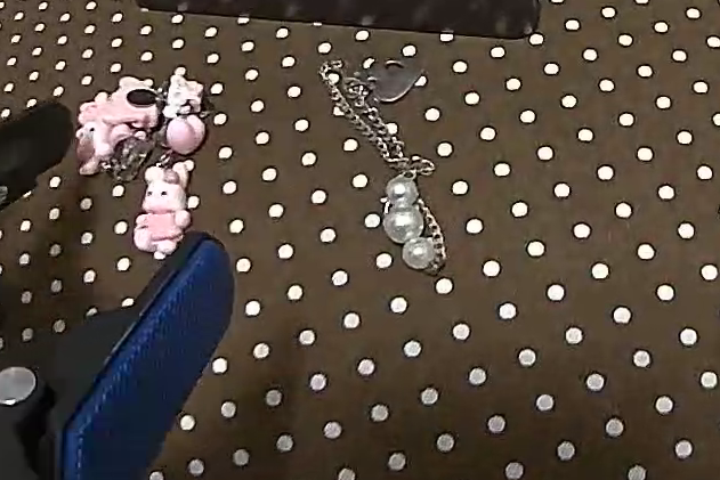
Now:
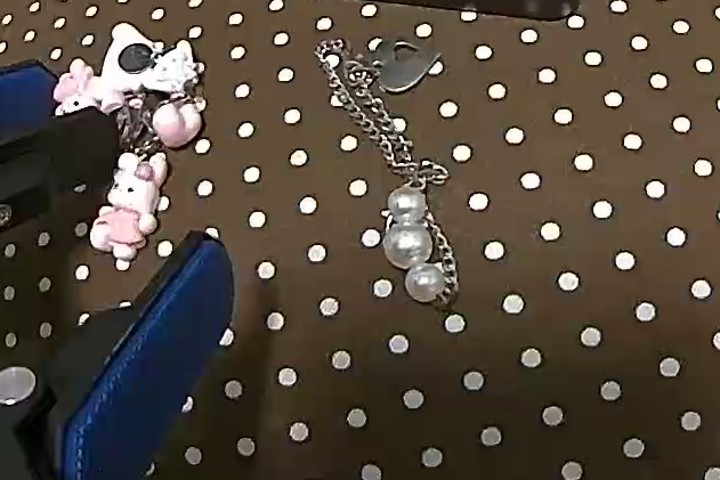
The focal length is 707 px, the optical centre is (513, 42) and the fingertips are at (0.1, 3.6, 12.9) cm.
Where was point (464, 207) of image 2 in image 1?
[449, 193]
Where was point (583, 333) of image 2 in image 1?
[567, 328]
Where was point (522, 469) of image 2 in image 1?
[520, 449]
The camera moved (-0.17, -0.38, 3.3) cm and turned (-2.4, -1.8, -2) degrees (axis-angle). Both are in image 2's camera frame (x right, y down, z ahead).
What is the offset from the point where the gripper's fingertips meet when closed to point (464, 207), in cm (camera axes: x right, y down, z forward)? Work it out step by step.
Same point in image 1: (449, 193)
Lens distortion: small
Without the rotation = (449, 193) rotated by (2.4, 1.8, 2) degrees = (467, 160)
Disparity in y = 160 - 207 = -47 px
Pixels from centre = 160 - 42 = 118 px
Depth = (focal length * move down - pixels from centre * move ahead) / disparity = (707 * (-0.38) - 118 * 3.3) / (-47) = (-268.66 - 389.4) / (-47) = -658.06 / (-47) = 14.0 cm
Right of the camera = (x - centre x) * depth / focal length = (464 - 513) * 14.0 / 707 = -1.0 cm
Down from the camera = (y - centre y) * depth / focal length = (207 - 42) * 14.0 / 707 = 3.3 cm
Offset = (right, down, depth) - fingertips = (-1.0, 3.3, 14.0) - (0.1, 3.6, 12.9) = (-1.1, -0.3, 1.1) cm
Would closing now pinch that exact spot? maybe
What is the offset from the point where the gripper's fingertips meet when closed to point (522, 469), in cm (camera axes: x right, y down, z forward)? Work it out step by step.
Same point in image 1: (520, 449)
Lens distortion: too large to triangulate
Estimated depth: about 11.1 cm
Right of the camera: about 0.2 cm
Down from the camera: about 7.7 cm
Offset = (right, down, depth) - fingertips = (0.2, 7.7, 11.1) - (0.1, 3.6, 12.9) = (0.1, 4.1, -1.8) cm
Would closing now pinch that exact spot? no
